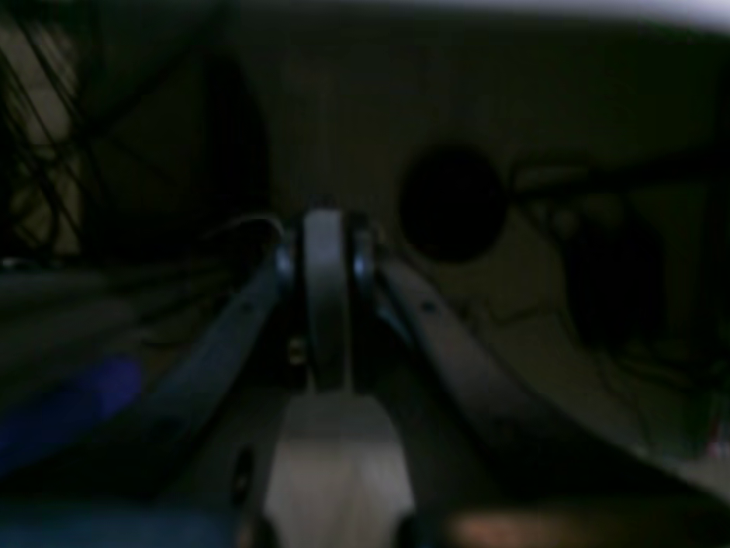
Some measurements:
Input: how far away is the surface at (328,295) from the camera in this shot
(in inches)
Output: 3.6
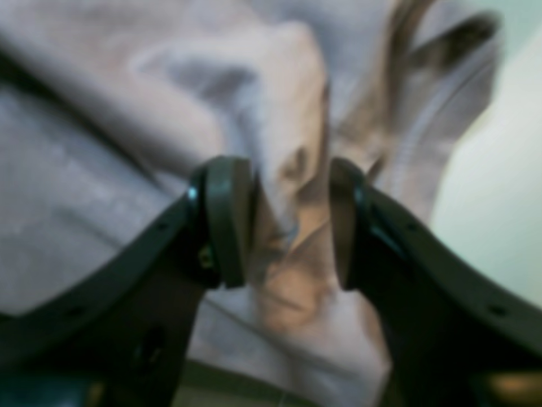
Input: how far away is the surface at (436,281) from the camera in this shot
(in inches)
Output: 2.3
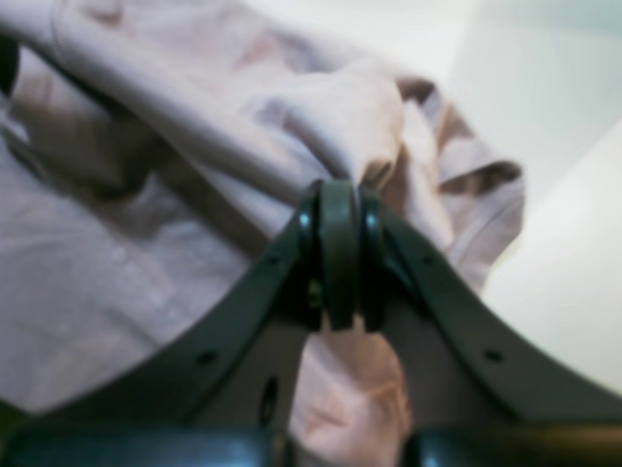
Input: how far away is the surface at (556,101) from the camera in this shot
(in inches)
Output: 9.0
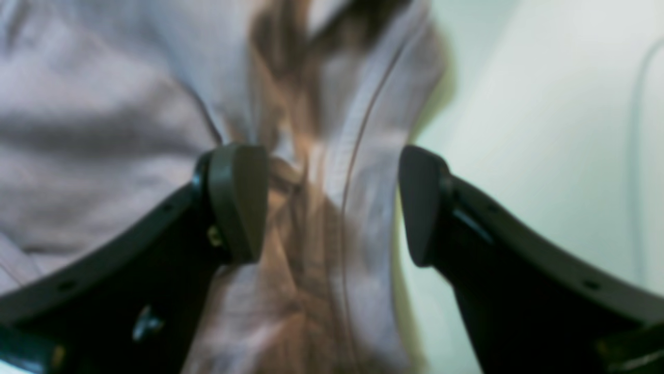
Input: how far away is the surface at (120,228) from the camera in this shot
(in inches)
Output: 4.3
